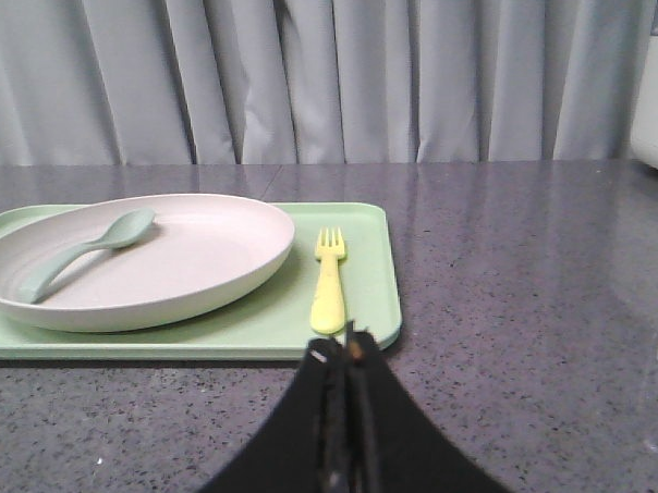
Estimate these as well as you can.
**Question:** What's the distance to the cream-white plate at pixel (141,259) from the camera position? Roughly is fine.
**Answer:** 17 in.

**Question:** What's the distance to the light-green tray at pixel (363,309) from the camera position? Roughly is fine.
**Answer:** 14 in.

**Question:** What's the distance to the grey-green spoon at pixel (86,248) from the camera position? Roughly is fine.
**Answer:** 17 in.

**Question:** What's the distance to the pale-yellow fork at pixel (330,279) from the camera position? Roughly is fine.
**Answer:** 15 in.

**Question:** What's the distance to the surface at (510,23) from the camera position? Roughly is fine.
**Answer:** 26 in.

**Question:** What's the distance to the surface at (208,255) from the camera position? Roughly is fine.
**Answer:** 18 in.

